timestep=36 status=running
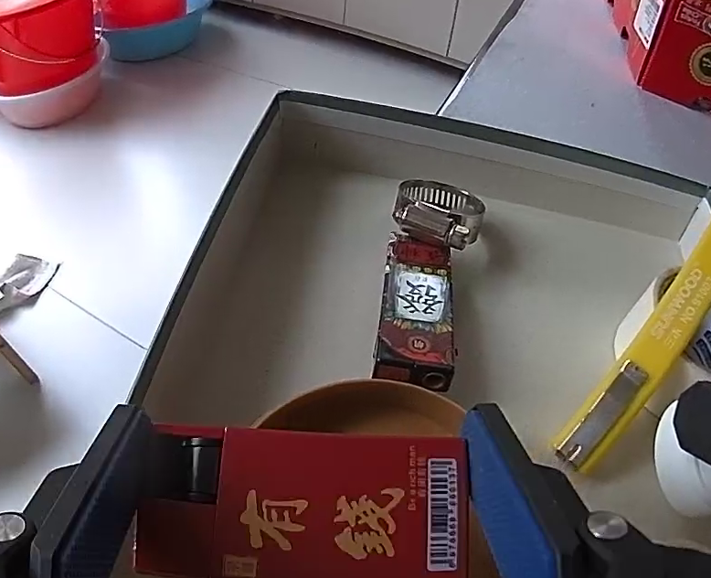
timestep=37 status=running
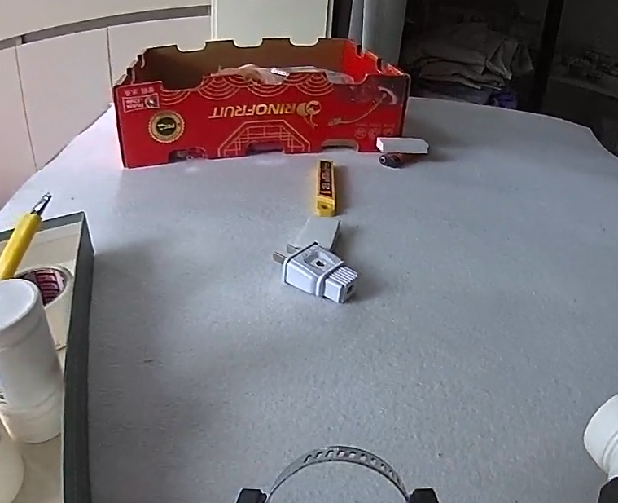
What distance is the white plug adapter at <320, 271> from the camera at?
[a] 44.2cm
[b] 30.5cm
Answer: [b]
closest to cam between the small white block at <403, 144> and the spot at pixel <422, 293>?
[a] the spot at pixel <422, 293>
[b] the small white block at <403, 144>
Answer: [a]
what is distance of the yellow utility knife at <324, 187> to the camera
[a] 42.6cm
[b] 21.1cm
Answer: [a]
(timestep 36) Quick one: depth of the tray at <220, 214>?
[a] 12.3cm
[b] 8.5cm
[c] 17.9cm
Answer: [c]
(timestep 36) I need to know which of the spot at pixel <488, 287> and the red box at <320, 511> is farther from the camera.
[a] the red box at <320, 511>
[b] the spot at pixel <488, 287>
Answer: [b]
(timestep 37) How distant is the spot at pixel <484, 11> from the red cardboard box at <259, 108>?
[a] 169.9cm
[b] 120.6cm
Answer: [b]
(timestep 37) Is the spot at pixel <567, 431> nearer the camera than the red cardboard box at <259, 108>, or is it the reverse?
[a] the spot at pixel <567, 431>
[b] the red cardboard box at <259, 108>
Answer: [a]
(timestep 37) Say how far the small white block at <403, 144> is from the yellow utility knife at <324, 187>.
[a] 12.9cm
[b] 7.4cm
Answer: [a]
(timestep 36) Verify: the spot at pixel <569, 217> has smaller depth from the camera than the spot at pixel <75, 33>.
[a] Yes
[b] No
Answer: [a]
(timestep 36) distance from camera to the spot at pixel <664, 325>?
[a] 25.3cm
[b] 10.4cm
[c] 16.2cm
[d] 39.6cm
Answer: [c]
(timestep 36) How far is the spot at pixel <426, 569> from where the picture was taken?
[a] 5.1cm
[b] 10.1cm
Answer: [b]
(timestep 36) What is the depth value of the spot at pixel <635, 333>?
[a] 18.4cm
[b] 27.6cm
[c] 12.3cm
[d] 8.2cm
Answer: [a]
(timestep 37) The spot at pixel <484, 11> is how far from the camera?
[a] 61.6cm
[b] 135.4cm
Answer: [b]
